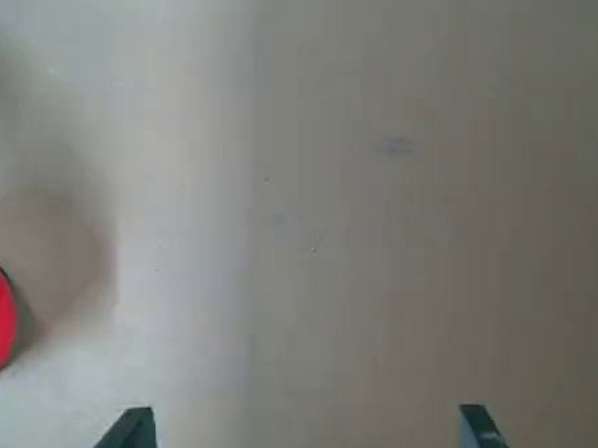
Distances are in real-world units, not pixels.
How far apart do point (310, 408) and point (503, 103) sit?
429mm

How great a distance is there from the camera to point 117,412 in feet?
2.172

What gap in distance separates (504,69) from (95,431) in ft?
2.188

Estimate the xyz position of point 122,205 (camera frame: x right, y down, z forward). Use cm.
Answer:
(-21.5, -2.2, 65.6)

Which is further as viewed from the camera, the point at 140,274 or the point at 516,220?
the point at 140,274

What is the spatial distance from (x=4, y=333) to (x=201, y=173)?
0.308 meters

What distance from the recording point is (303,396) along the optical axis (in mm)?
628

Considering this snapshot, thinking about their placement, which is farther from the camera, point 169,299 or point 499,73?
point 169,299

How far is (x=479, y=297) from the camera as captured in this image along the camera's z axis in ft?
1.958

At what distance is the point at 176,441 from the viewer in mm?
652

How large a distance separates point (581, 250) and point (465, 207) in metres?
0.143

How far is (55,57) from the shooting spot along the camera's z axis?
0.665m

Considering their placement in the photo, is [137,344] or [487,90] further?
[137,344]

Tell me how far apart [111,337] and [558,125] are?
1.957 feet

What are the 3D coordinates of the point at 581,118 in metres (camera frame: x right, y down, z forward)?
(0.327, -0.123, 0.577)

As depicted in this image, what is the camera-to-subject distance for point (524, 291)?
589 millimetres

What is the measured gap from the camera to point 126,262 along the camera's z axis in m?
0.657

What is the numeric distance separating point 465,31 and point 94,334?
0.582 m

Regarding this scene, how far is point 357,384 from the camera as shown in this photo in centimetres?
61.9

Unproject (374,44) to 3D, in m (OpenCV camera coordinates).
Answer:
(0.090, -0.212, 0.610)

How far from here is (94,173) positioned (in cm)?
66.1
